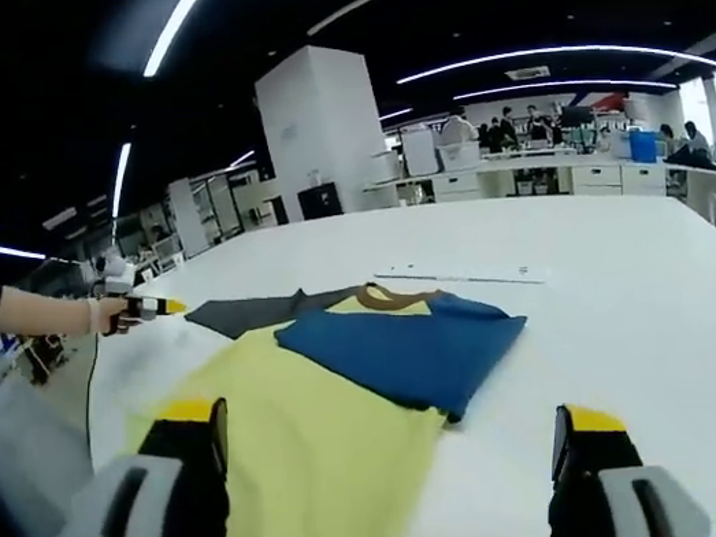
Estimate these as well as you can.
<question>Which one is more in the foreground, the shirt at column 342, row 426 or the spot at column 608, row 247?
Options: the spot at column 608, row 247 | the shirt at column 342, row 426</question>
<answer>the shirt at column 342, row 426</answer>
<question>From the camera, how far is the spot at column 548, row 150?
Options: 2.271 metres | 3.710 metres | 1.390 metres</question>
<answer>3.710 metres</answer>
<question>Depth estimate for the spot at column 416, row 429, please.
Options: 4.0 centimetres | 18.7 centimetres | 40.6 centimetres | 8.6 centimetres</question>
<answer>18.7 centimetres</answer>
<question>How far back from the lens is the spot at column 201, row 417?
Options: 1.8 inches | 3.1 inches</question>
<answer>3.1 inches</answer>
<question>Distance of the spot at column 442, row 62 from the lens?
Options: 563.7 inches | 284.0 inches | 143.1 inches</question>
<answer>143.1 inches</answer>
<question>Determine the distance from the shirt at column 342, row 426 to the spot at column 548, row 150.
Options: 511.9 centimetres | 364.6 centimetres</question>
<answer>511.9 centimetres</answer>
